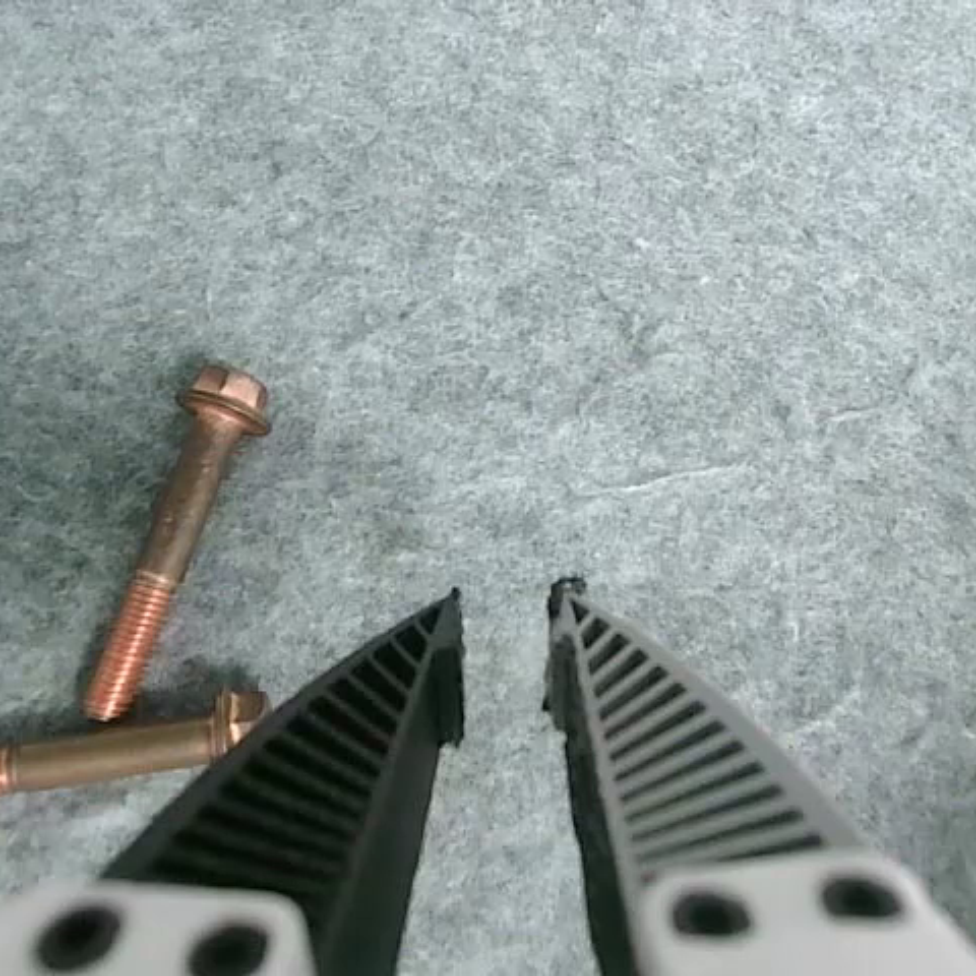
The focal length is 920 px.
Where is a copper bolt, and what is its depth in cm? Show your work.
Pixel: (228, 401)
Opposite edges: (96, 667), (243, 374)
Size in the image = √((243 − 96)² + (667 − 374)²) = 328 px
Physical size ≈ 6.5 cm
Distance = focal length × physical size ÷ size in the image = 920 × 6.5 ÷ 328 = 18.2 cm
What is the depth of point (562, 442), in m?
0.223
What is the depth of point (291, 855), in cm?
8.6
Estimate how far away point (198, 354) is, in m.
0.208
